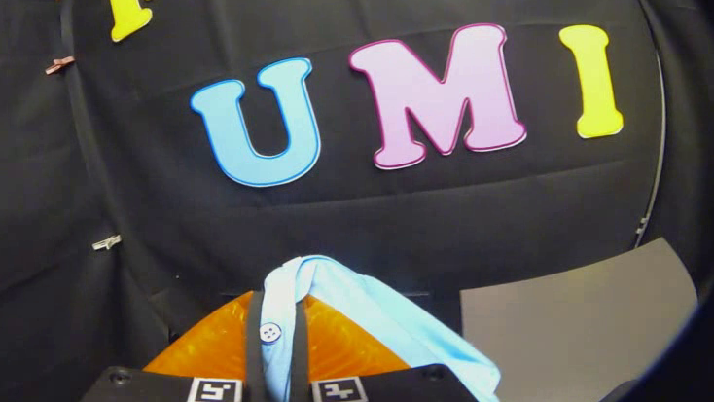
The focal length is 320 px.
Q: Estimate how far from the lens the spot at pixel 291,150 is.
(A) 739.8 centimeters
(B) 345.7 centimeters
(C) 161.5 centimeters
(D) 75.5 centimeters
A: D
Q: I need to know which of the spot at pixel 466,310 and the spot at pixel 96,281 is farther from the camera.
(A) the spot at pixel 96,281
(B) the spot at pixel 466,310
A: A
Q: Could you tell me how far apart the spot at pixel 347,195 and the spot at pixel 132,318 really are?
(A) 311.3 centimeters
(B) 94.8 centimeters
(C) 171.8 centimeters
A: B
Q: Checking: how far is the spot at pixel 132,318 from my camera right now?
(A) 89.3 centimeters
(B) 142.9 centimeters
A: A
Q: Work out how far the spot at pixel 347,195 is from the camera's viewpoint.
(A) 78.5 centimeters
(B) 142.1 centimeters
A: A
Q: Along the viewing direction, how far away is the spot at pixel 264,181?
(A) 38.6 centimeters
(B) 79.4 centimeters
(C) 334.7 centimeters
(D) 163.0 centimeters
A: B
